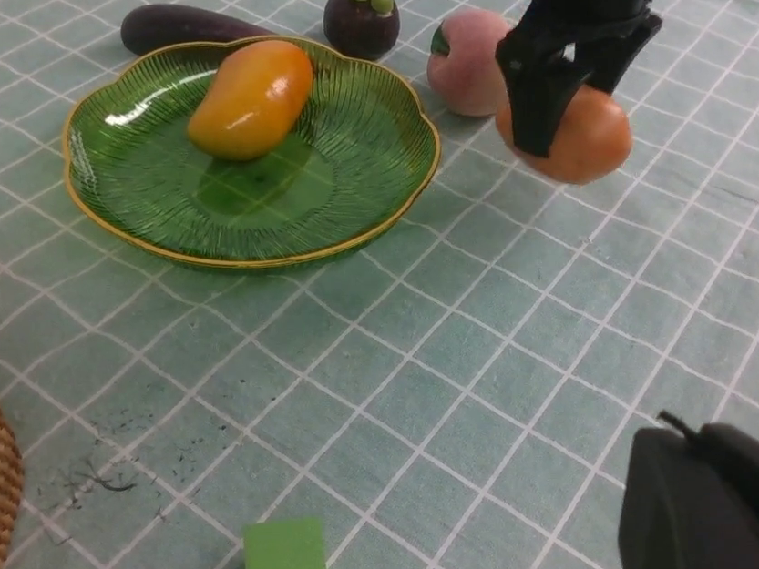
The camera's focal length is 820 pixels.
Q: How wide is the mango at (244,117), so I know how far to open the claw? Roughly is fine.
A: about 6 cm
